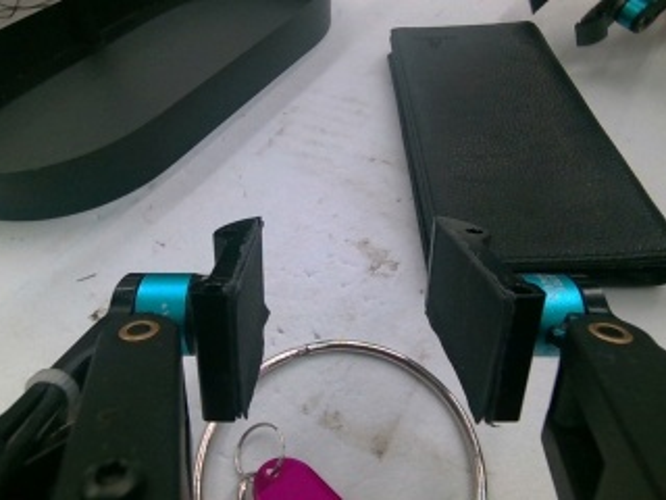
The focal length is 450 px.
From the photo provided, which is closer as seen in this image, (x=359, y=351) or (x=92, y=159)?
(x=359, y=351)

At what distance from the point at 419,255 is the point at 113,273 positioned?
0.431 ft

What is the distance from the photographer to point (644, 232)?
18.0 centimetres

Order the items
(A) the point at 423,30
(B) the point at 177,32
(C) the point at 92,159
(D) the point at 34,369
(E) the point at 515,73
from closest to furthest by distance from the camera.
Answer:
(D) the point at 34,369 < (C) the point at 92,159 < (E) the point at 515,73 < (A) the point at 423,30 < (B) the point at 177,32

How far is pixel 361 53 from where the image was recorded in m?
0.302

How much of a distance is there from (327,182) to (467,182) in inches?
2.58

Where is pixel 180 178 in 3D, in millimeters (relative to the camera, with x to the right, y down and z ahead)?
(-78, -37, 226)

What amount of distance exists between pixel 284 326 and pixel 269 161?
98mm

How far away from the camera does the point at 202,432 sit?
0.483ft

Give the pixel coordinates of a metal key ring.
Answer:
(340,415)

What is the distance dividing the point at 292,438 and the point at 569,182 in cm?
15.5

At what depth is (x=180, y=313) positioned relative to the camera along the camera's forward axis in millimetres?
79

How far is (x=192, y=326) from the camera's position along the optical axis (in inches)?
3.11

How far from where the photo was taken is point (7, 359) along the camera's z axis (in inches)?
6.42

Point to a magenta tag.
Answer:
[288, 486]

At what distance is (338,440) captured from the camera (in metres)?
0.146

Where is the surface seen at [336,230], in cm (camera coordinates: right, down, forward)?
(0.1, -0.9, 20.4)

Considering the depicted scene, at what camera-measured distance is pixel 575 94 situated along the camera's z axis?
0.239 metres

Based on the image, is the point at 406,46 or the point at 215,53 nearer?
the point at 406,46
